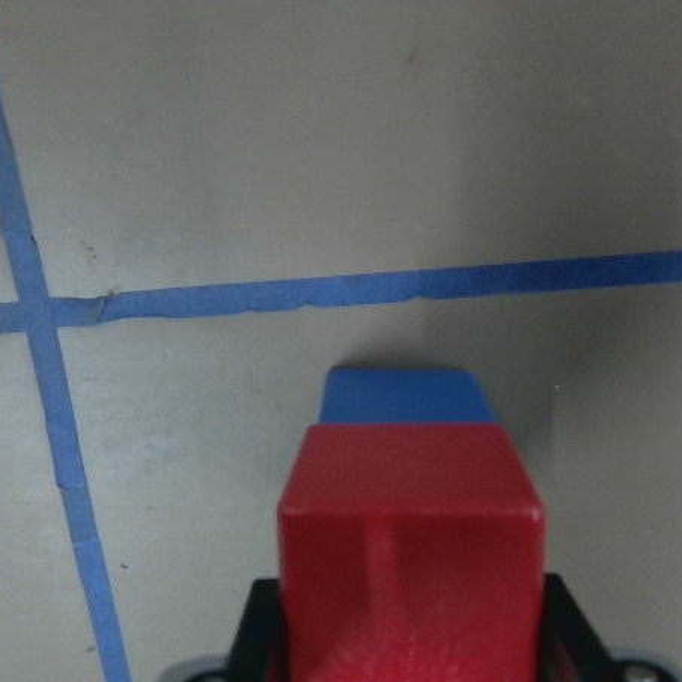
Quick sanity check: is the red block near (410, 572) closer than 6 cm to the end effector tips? Yes.
